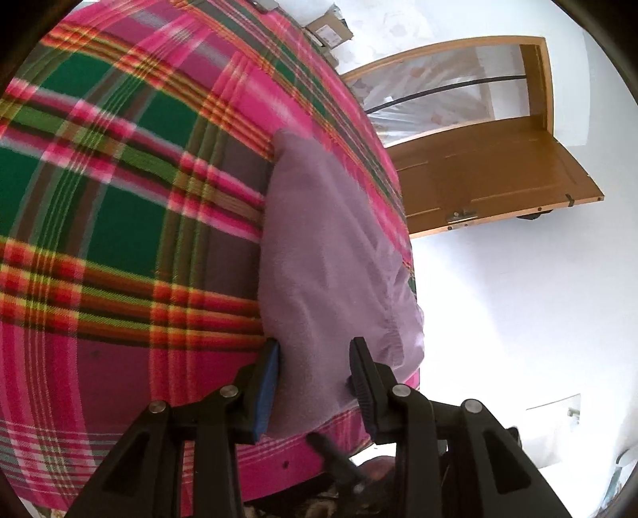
[INFO] farther-by the point at (507, 227) vs the point at (275, 101): 0.997m
[INFO] farther-by the point at (172, 244) vs the point at (127, 310): 0.024m
[INFO] farther-by the point at (416, 184) vs the point at (283, 240): 1.267m
[INFO] range to the point at (238, 234): 0.141m
[INFO] the point at (127, 310) to the point at (507, 227) dist: 1.744m
